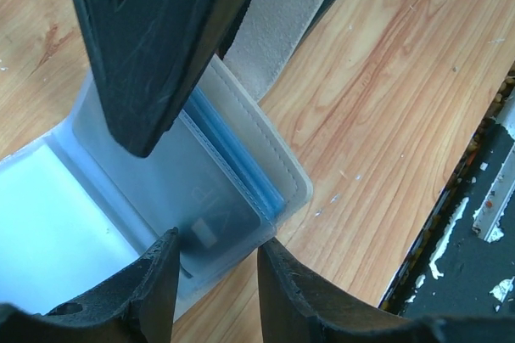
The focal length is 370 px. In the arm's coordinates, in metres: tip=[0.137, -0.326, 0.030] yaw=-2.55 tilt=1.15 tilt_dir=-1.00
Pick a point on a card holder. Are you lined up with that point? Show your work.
Card holder: at (17, 239)
Going straight down, the gripper lands at: (219, 239)
Offset right in the image ≈ -0.085 m
Offset up in the image ≈ -0.001 m
Image right, in the arm's axes = (cos(yaw), sin(yaw)) = (cos(-2.55), sin(-2.55)) = (-0.830, -0.558)
Image up, in the arm's axes = (-sin(yaw), cos(yaw)) = (0.558, -0.830)
Move = offset right × image right + offset up × image up = -0.085 × (-0.830, -0.558) + (-0.001) × (0.558, -0.830) = (0.070, 0.048) m
Goal = tip + move = (0.137, -0.326) + (0.070, 0.048) = (0.207, -0.278) m
Length of the move = √(0.070² + 0.048²) = 0.085 m
Lined up (within 0.02 m)? 0.085 ≥ 0.02, so no
